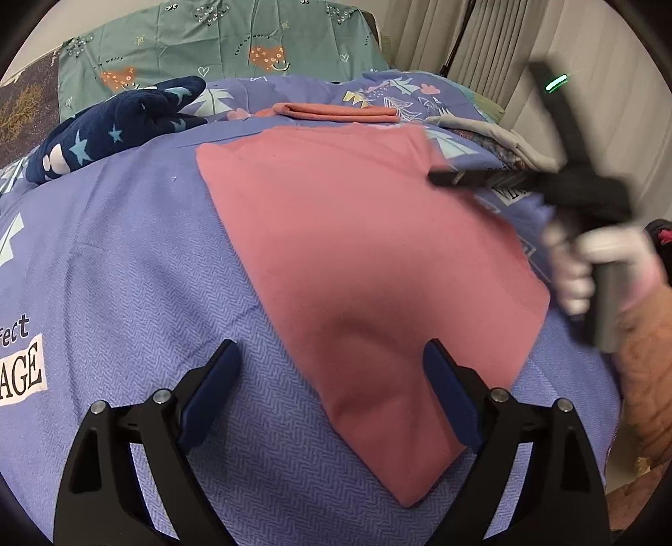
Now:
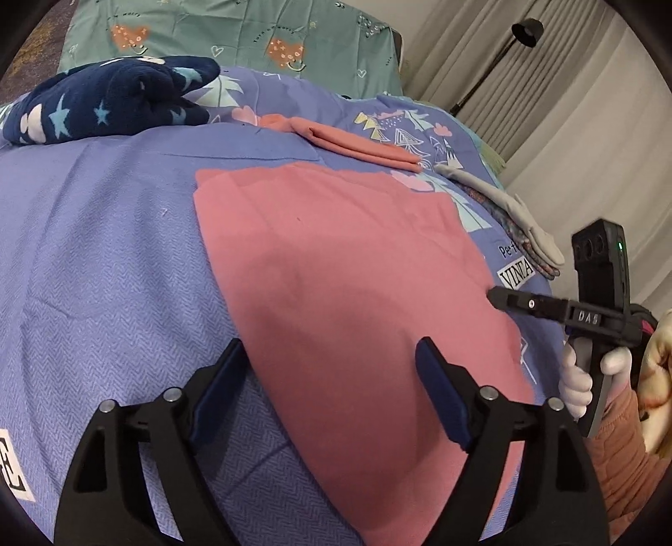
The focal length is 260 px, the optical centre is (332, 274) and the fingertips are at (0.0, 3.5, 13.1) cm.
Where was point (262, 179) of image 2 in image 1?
[247, 143]
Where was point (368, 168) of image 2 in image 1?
[344, 124]
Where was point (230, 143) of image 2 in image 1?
[222, 130]
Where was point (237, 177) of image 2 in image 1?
[227, 148]
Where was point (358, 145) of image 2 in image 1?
[335, 110]
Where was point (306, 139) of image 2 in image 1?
[287, 115]
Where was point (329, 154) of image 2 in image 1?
[307, 122]
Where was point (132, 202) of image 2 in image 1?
[150, 178]
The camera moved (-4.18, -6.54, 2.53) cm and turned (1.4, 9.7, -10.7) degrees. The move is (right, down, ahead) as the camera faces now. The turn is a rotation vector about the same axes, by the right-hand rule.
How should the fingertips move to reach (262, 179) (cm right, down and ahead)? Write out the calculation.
Match in image 1: (247, 143)
Lens distortion: too large to triangulate
Depth ≈ 18.5 cm
Right of the camera ≈ -5.4 cm
Down from the camera ≈ -7.3 cm
From the fingertips = (right, down, depth) - fingertips = (-5.4, -7.3, 18.5) - (0.0, 3.5, 13.1) = (-5.4, -10.8, 5.4) cm
Would closing now pinch that exact spot? no
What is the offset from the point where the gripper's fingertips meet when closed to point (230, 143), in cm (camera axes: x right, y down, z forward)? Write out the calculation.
Match in image 1: (222, 130)
Lens distortion: too large to triangulate
Depth ≈ 21.0 cm
Right of the camera ≈ -9.7 cm
Down from the camera ≈ -12.5 cm
From the fingertips = (right, down, depth) - fingertips = (-9.7, -12.5, 21.0) - (0.0, 3.5, 13.1) = (-9.7, -16.0, 7.9) cm
Would closing now pinch that exact spot? no
